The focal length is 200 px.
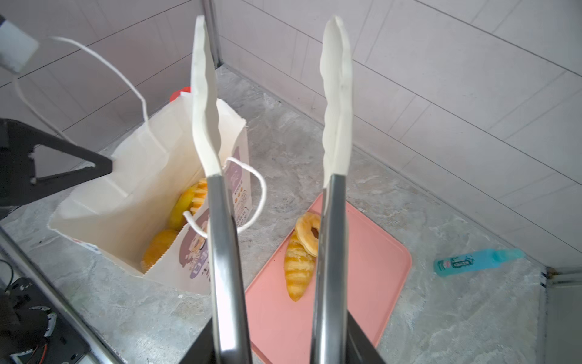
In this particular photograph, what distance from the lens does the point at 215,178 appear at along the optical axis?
0.077 metres

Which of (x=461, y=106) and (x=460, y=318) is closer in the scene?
(x=461, y=106)

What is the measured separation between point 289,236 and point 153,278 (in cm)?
32.3

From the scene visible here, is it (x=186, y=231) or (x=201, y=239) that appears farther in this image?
(x=201, y=239)

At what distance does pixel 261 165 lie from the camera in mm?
576

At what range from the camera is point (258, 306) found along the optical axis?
0.428m

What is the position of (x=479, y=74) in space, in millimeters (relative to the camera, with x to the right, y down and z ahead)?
(376, -216, 386)

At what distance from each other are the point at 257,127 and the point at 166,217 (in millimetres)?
378

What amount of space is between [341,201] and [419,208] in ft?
2.036

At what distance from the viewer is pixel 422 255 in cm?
51.6

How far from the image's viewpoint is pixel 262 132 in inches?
24.47

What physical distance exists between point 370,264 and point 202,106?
0.509 m

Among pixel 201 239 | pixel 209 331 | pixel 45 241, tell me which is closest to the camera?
pixel 209 331

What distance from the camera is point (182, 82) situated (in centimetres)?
70.4

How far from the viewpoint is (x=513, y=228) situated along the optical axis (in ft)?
1.776

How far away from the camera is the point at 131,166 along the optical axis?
27.1cm

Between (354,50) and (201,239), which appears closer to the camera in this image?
(201,239)

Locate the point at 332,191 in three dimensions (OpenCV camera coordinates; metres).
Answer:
(0.019, -0.001, 0.074)

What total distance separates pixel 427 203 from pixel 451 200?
0.079 meters

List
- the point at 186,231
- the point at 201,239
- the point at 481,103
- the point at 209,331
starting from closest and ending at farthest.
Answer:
the point at 209,331 < the point at 186,231 < the point at 201,239 < the point at 481,103

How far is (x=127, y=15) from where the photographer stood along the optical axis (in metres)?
0.498

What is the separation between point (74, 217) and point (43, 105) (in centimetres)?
43.7

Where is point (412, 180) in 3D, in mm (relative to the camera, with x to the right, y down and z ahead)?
(405, -47, 624)
